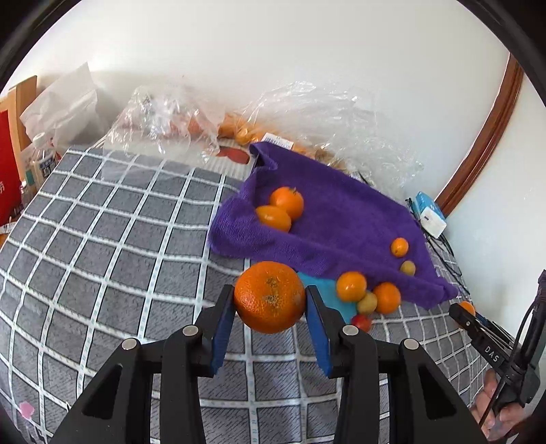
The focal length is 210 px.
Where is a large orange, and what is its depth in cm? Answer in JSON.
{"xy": [270, 296], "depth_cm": 10.3}
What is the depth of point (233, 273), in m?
0.19
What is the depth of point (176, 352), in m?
0.06
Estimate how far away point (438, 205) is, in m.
0.57
